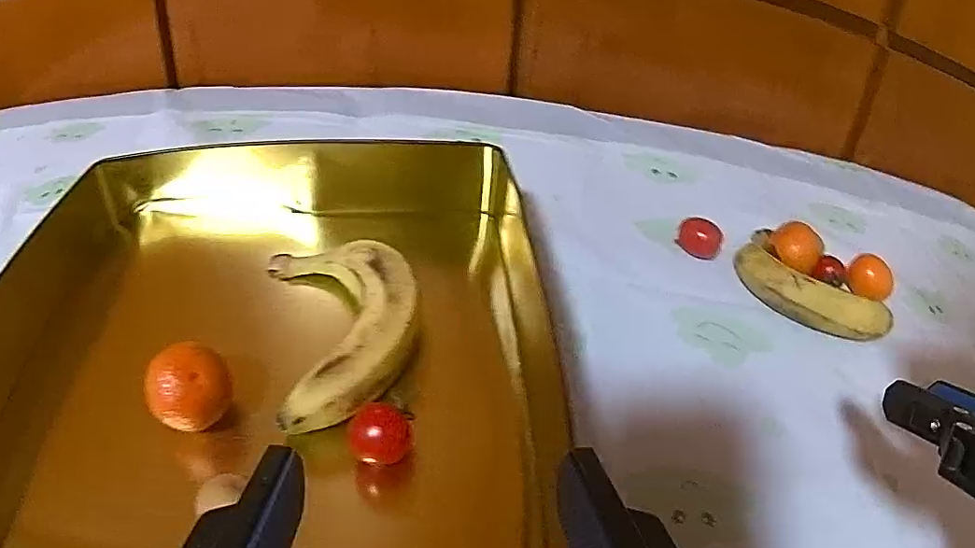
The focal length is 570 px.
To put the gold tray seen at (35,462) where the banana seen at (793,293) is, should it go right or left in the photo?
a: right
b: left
a: right
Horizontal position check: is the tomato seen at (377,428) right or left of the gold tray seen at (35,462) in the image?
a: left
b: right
b: right
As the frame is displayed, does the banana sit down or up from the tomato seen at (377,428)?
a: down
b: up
b: up
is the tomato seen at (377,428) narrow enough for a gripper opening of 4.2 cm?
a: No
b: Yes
b: Yes
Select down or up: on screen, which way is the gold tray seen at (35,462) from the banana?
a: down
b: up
a: down
